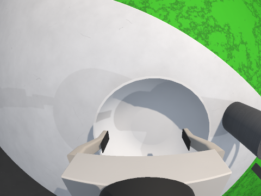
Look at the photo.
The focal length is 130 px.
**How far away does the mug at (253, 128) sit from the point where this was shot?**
4.7 inches.

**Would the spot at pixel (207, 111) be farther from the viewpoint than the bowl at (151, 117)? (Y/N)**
N.

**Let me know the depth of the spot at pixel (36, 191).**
13.5 inches.

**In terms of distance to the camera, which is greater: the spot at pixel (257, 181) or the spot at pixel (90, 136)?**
The spot at pixel (257, 181).

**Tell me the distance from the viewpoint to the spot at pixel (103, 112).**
7.4 inches.

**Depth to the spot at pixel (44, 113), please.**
9.6 inches.

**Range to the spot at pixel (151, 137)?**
8.8 inches.

